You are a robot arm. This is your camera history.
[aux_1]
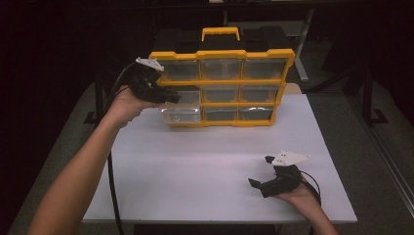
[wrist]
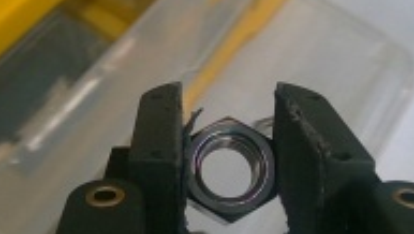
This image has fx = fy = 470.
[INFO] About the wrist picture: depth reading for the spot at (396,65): 141 millimeters.
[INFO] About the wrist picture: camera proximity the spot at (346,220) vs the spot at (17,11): The spot at (346,220).
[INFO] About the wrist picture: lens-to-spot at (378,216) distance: 70 millimeters.
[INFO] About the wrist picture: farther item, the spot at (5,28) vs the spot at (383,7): The spot at (383,7).
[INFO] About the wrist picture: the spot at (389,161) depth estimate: 346 millimeters.
